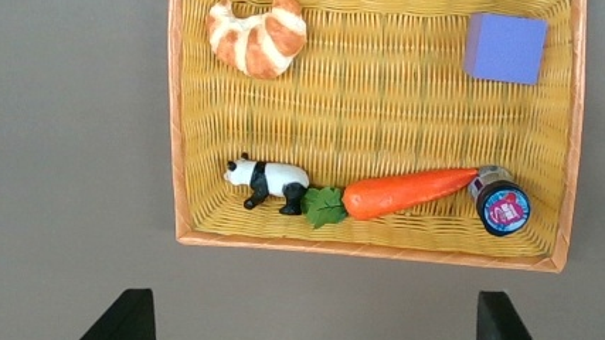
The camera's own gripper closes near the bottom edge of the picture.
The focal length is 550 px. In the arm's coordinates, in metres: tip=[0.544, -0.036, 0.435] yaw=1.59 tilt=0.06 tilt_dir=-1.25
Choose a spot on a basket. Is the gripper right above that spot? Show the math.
Basket: pixel (376, 99)
Going straight down, the gripper lands at: (362, 132)
Offset right in the picture ≈ 0.015 m
Offset up in the picture ≈ 0.036 m
Picture right, in the arm's axes = (cos(yaw), sin(yaw)) = (cos(1.59), sin(1.59)) = (-0.019, 1.000)
Picture up, in the arm's axes = (-sin(yaw), cos(yaw)) = (-1.000, -0.019)
Move = offset right × picture right + offset up × picture up = 0.015 × (-0.019, 1.000) + 0.036 × (-1.000, -0.019) = (-0.036, 0.014) m
New position = tip + move = (0.544, -0.036) + (-0.036, 0.014) = (0.508, -0.022) m
Distance to move = √((-0.036)² + 0.014²) = 0.039 m
Lined up (within 0.02 m)? 0.039 ≥ 0.02, so no
